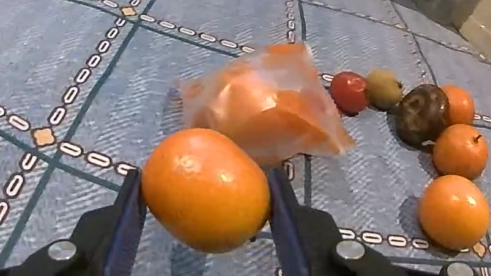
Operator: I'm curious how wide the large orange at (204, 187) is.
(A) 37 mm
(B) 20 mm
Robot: A
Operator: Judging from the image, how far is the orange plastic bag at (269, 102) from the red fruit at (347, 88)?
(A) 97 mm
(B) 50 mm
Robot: A
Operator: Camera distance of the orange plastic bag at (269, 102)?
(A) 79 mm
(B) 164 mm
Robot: B
